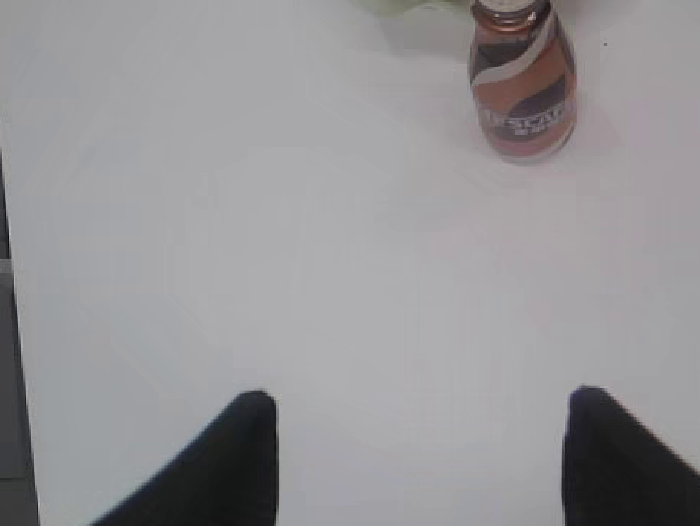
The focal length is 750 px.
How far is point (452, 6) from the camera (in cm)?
48.0
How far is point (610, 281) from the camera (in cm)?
43.5
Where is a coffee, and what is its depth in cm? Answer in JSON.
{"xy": [523, 72], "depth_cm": 36.8}
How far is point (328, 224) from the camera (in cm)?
48.3
